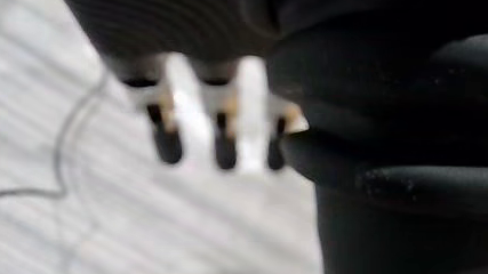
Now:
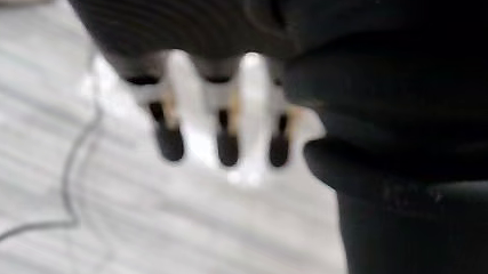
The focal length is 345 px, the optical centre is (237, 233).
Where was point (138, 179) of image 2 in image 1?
[135, 150]
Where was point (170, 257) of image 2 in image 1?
[156, 234]
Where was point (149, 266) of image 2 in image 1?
[132, 240]
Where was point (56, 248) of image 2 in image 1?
[39, 207]
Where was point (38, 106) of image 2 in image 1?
[42, 60]
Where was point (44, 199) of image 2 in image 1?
[34, 155]
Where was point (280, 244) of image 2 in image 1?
[270, 238]
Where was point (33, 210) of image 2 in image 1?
[21, 165]
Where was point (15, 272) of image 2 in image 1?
out of view
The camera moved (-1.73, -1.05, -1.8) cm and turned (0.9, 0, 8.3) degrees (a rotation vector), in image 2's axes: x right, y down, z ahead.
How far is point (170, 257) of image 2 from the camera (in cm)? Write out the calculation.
In image 1: (156, 234)
Lens distortion: small
With the camera's turn undone = (156, 234) rotated by (-0.9, 0, -8.3) degrees = (157, 251)
Shift in x = 157 − 170 = -13 px
Pixels from centre = 157 − 237 = -80 px
Depth = (focal length × move right − pixels from centre × move ahead) ÷ shift = (345 × (-1.73) − (-80) × (-1.8)) ÷ (-13) = (-596.85 − 144) ÷ (-13) = -740.85 ÷ (-13) = 57.0 cm
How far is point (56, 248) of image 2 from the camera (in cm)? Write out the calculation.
In image 1: (39, 207)
Lens distortion: small
With the camera's turn undone = (39, 207) rotated by (-0.9, 0, -8.3) degrees = (38, 241)
Shift in x = 38 − 56 = -18 px
Pixels from centre = 38 − 237 = -199 px
Depth = (focal length × move right − pixels from centre × move ahead) ÷ shift = (345 × (-1.73) − (-199) × (-1.8)) ÷ (-18) = (-596.85 − 358.2) ÷ (-18) = -955.05 ÷ (-18) = 53.1 cm
